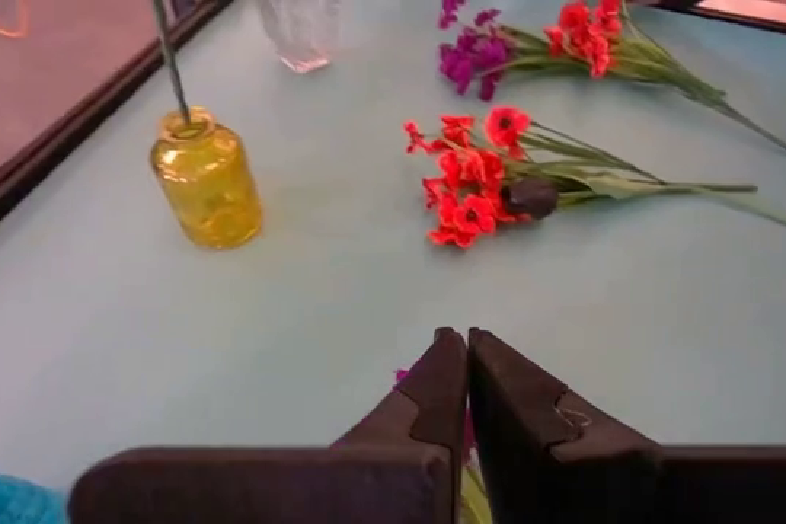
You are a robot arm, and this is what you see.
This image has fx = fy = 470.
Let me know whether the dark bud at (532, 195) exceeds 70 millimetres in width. no
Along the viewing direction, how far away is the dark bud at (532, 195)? 373 millimetres
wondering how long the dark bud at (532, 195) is 44 millimetres
